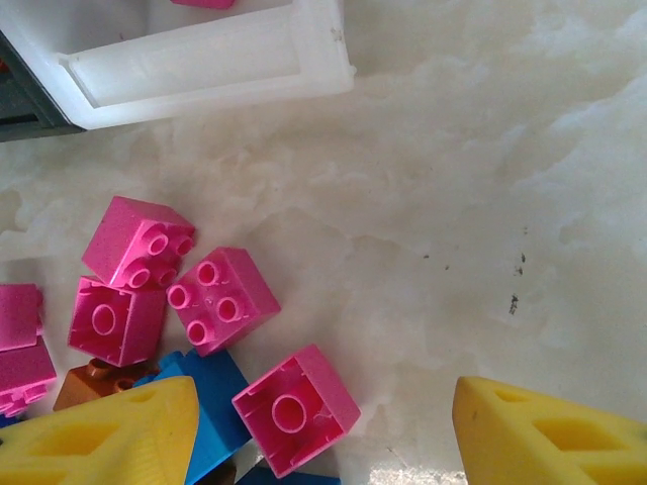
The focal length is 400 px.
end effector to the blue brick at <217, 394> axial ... 0.040 m
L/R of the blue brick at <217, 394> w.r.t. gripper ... left
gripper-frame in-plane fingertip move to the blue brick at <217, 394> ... 0.040 m to the left, 0.041 m down
